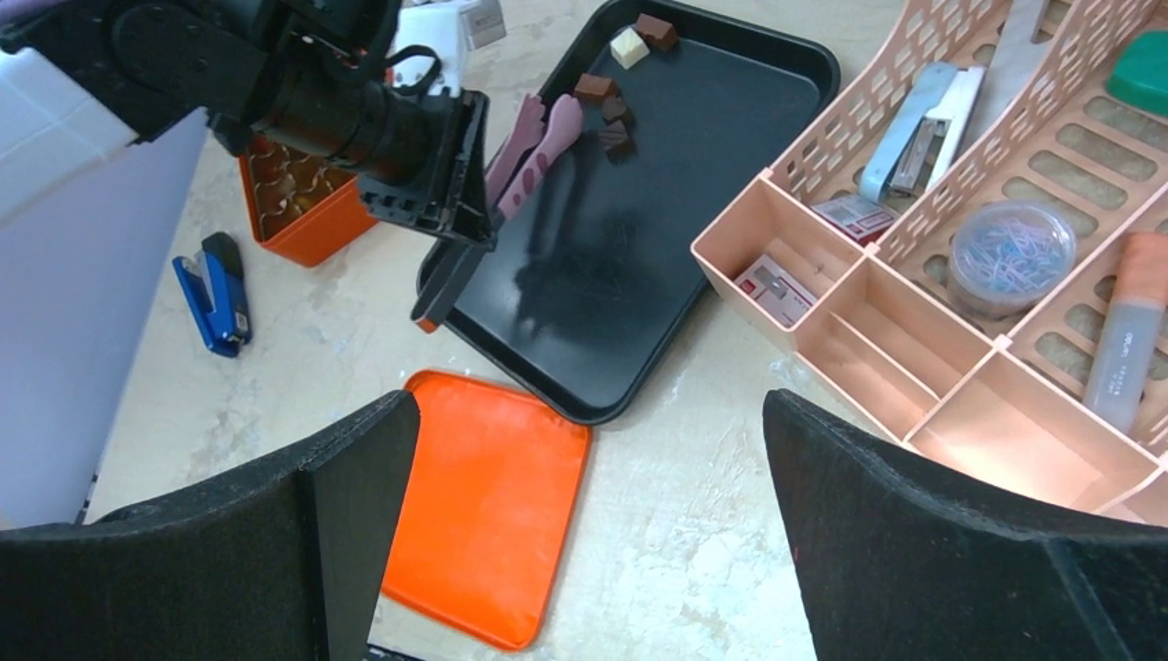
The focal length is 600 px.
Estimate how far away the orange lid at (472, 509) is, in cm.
46.8
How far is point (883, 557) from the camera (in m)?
0.088
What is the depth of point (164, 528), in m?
0.065
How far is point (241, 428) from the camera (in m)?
0.612
